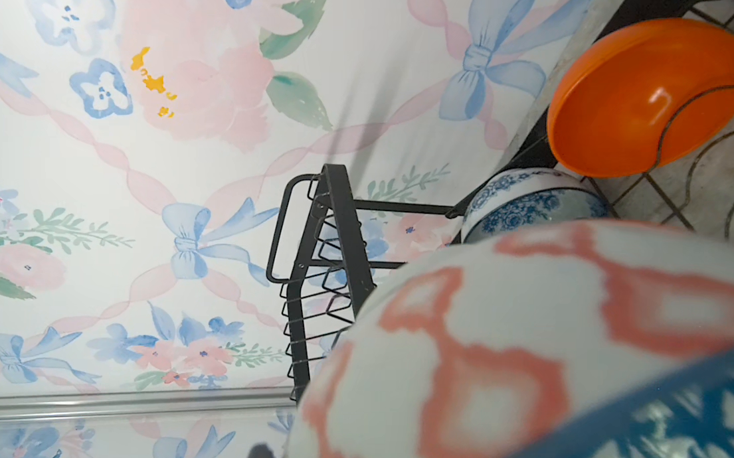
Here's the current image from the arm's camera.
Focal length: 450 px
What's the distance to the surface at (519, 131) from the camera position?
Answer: About 22.1 inches from the camera.
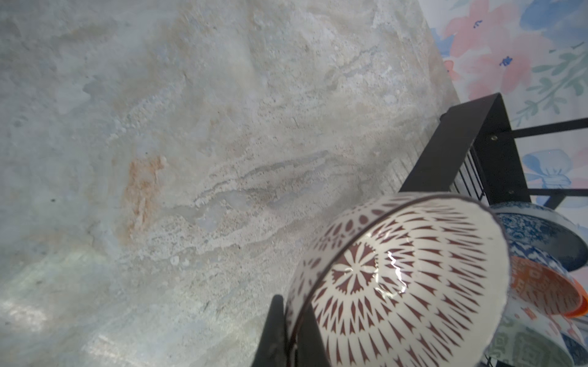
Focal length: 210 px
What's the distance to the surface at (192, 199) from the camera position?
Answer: About 6.0 inches from the camera.
